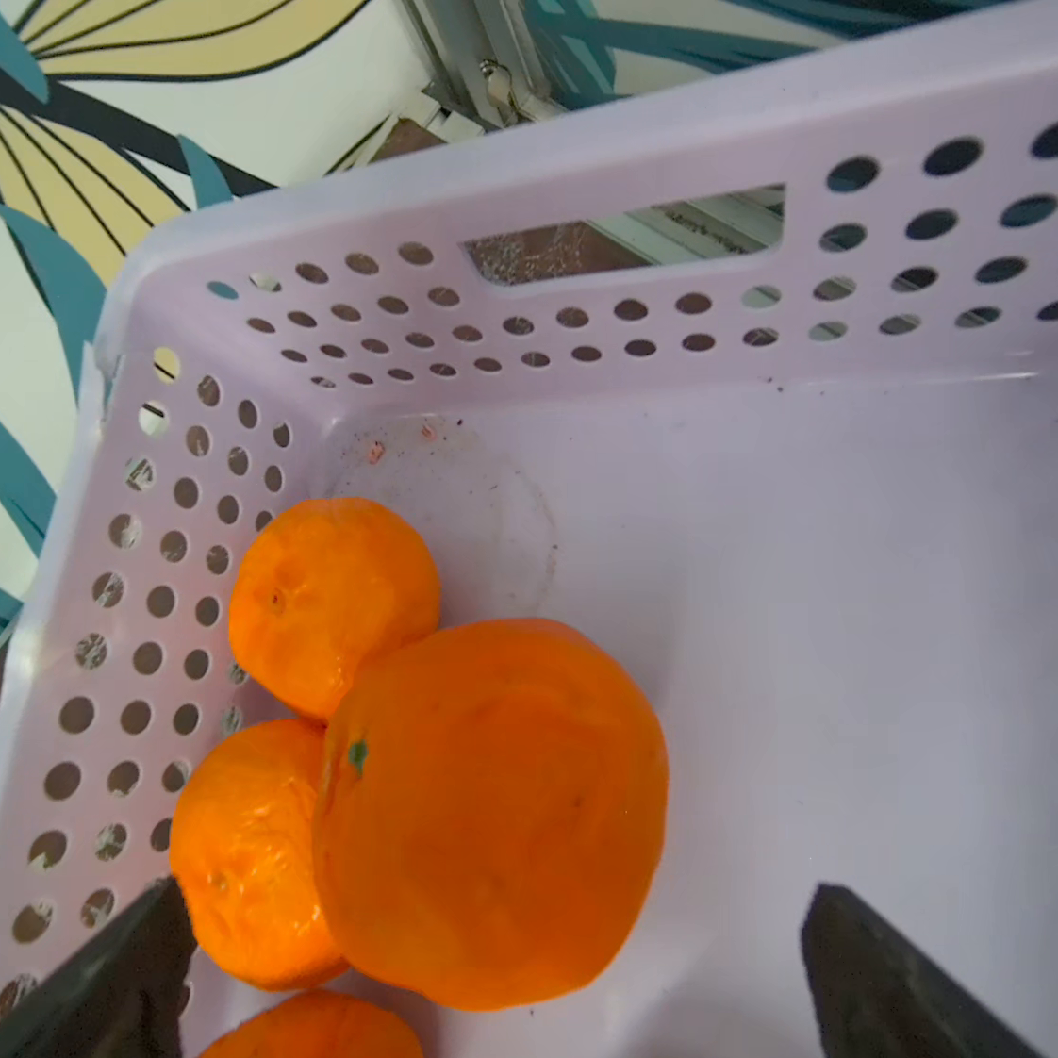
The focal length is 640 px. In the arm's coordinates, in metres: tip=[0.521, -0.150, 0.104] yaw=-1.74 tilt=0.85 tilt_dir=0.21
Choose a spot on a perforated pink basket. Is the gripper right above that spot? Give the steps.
Perforated pink basket: at (968, 520)
Spot straight below the gripper: (524, 905)
Error right in the image ≈ 0.091 m
Error up in the image ≈ 0.074 m
Image right, in the arm's axes = (cos(yaw), sin(yaw)) = (cos(-1.74), sin(-1.74)) = (-0.168, -0.986)
Image up, in the arm's axes = (-sin(yaw), cos(yaw)) = (0.986, -0.168)
Move = error right · image right + error up · image up = 0.091 · (-0.168, -0.986) + 0.074 · (0.986, -0.168) = (0.058, -0.102) m
New position = tip + move = (0.521, -0.150) + (0.058, -0.102) = (0.579, -0.252) m
Distance to move = √(0.058² + (-0.102)²) = 0.117 m
Lined up (within 0.02 m)? 0.117 ≥ 0.02, so no
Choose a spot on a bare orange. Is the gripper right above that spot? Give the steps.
Bare orange: at (239, 842)
Spot straight below the gripper: (524, 905)
Error right in the image ≈ -0.085 m
Error up in the image ≈ 0.003 m
Image right, in the arm's axes = (cos(yaw), sin(yaw)) = (cos(-1.74), sin(-1.74)) = (-0.168, -0.986)
Image up, in the arm's axes = (-sin(yaw), cos(yaw)) = (0.986, -0.168)
Move = error right · image right + error up · image up = -0.085 · (-0.168, -0.986) + 0.003 · (0.986, -0.168) = (0.017, 0.083) m
New position = tip + move = (0.521, -0.150) + (0.017, 0.083) = (0.538, -0.067) m
Distance to move = √(0.017² + 0.083²) = 0.085 m
Lined up (within 0.02 m)? 0.085 ≥ 0.02, so no
